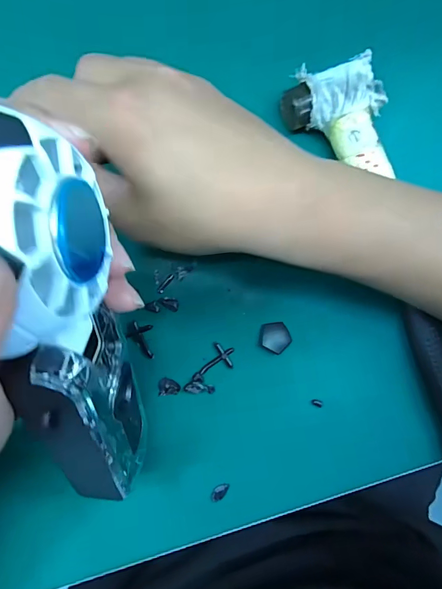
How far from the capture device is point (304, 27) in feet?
1.481

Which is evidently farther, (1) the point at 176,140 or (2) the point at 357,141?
(2) the point at 357,141

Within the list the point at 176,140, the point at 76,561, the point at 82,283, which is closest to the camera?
the point at 82,283

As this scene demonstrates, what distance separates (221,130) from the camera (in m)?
0.162

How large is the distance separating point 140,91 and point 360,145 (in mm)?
133

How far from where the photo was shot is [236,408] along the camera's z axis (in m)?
0.234

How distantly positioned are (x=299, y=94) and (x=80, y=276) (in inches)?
7.18

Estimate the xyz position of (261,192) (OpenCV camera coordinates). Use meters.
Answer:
(0.018, -0.044, 0.164)

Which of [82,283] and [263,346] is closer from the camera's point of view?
[82,283]

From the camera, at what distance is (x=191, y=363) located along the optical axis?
228 millimetres

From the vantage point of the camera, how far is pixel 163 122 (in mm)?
155

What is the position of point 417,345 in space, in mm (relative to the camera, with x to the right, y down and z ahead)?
(122, 32, 235)

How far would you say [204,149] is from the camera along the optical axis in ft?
0.524

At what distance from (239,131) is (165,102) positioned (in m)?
0.033

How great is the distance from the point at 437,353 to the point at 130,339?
0.608 ft

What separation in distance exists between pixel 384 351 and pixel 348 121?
14.3 centimetres

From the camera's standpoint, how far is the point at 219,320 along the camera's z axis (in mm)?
232

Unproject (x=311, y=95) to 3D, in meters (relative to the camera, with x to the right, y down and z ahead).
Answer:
(0.052, -0.114, 0.216)

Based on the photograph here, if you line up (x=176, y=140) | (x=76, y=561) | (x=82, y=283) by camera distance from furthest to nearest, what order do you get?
(x=76, y=561) > (x=176, y=140) > (x=82, y=283)

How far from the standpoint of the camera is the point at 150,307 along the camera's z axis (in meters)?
0.224

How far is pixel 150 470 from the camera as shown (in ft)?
0.729

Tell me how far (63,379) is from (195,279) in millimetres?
121

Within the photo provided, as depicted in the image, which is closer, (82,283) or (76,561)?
(82,283)
